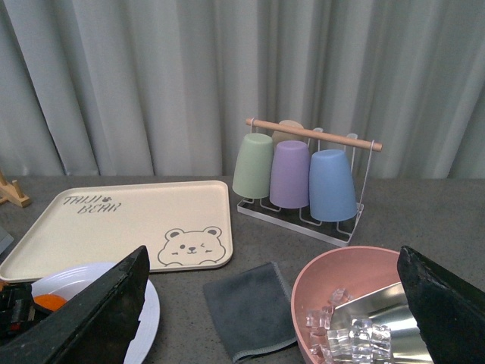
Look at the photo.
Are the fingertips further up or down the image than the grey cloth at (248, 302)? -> up
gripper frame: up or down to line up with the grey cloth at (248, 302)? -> down
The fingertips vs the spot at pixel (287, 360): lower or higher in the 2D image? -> higher
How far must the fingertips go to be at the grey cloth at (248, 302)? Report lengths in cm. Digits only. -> 35.9
